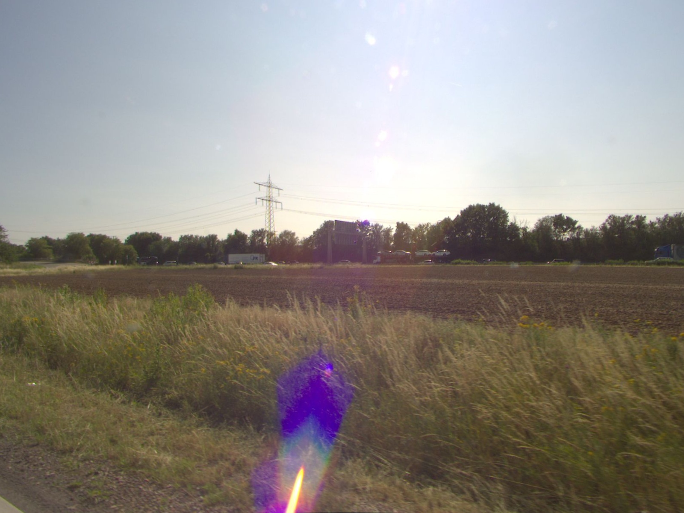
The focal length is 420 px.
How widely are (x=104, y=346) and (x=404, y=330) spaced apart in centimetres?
443

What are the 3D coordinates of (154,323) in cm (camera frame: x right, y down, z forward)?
(-339, 117, 759)

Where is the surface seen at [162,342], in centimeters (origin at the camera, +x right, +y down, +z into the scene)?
(-289, 134, 675)

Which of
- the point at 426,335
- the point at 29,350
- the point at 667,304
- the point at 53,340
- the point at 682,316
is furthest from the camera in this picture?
the point at 667,304

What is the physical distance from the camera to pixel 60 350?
7349 mm

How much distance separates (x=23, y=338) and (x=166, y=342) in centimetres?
324

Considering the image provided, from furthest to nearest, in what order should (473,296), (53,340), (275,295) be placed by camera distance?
1. (275,295)
2. (473,296)
3. (53,340)

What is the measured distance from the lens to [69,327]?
813cm

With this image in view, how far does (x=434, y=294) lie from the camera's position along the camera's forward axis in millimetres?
14909

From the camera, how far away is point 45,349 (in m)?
7.52

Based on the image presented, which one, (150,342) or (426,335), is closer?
(426,335)

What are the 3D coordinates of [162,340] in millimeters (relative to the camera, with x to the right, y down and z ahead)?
(-3023, 1368, 7069)

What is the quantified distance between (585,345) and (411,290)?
459 inches

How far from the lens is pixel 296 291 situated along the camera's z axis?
16487 mm

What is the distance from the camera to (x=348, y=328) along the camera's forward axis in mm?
6470

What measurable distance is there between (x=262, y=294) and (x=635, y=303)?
39.5 feet

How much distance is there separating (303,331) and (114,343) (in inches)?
131

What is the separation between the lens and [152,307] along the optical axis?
8.64 m

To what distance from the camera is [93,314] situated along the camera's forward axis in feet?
26.5

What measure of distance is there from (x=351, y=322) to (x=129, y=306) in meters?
7.03

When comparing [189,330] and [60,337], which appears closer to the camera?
[189,330]

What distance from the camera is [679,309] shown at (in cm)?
1063

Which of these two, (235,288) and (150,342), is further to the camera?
(235,288)
